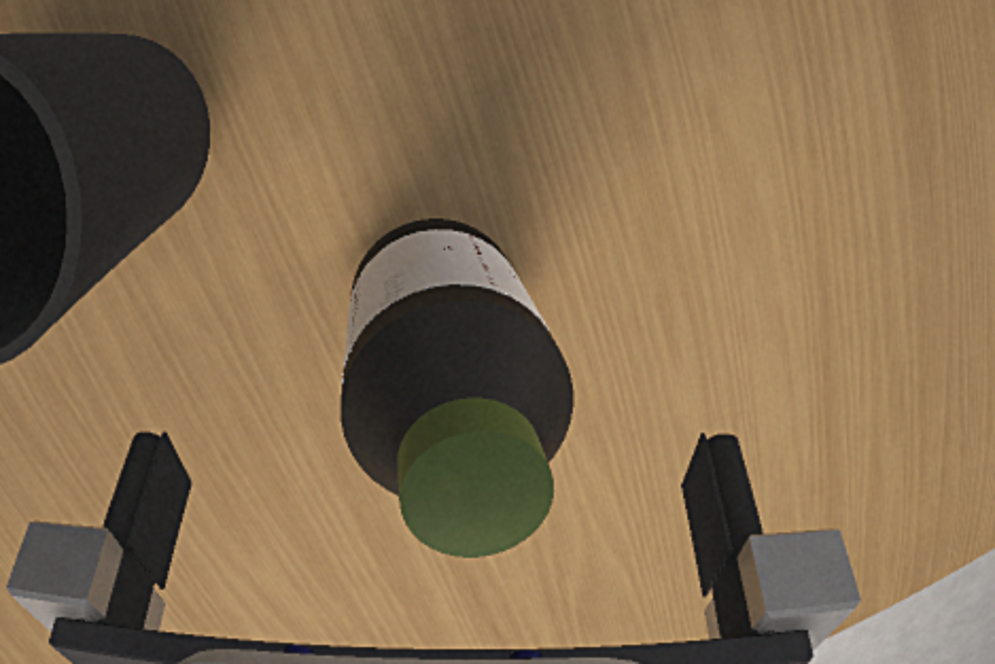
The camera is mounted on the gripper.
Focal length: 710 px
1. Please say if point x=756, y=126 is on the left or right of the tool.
Easy: right.
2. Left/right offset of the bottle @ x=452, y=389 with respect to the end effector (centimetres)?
Best guess: 0.5 cm to the right.
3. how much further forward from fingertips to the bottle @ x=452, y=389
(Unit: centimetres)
Around 0.9 cm to go.
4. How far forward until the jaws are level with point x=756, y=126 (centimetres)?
Roughly 12.8 cm.
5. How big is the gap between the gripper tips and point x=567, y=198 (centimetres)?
It's 11.7 cm.
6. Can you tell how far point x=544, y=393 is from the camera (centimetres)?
It's 15.3 cm away.
